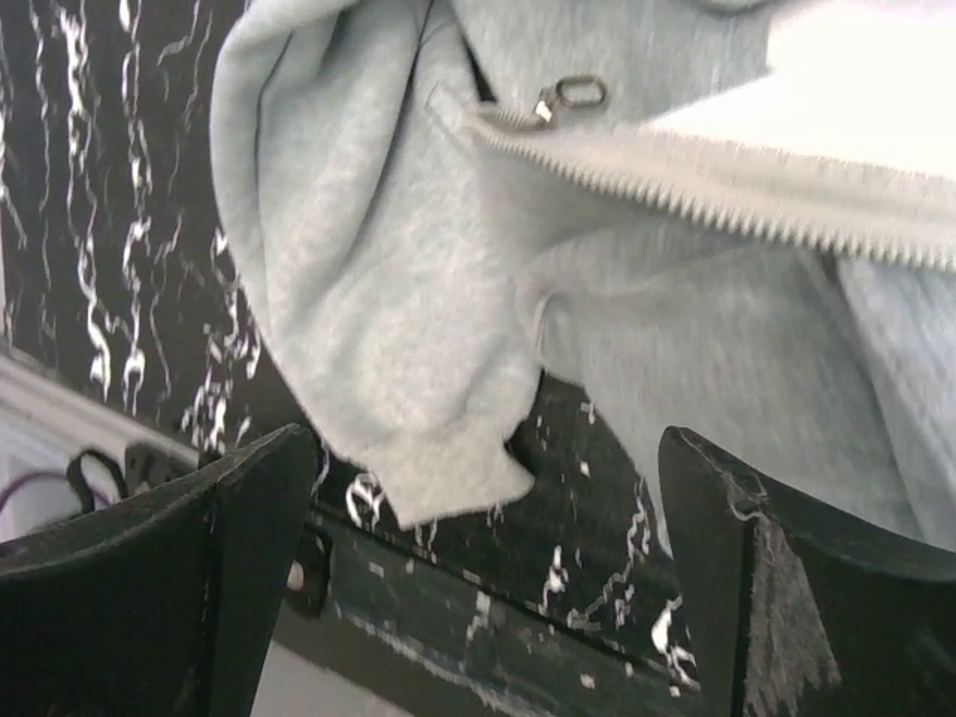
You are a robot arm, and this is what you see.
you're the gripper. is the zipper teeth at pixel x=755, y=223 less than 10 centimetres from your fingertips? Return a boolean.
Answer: true
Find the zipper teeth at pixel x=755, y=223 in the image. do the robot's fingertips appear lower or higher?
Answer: lower
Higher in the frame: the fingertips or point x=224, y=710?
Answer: the fingertips
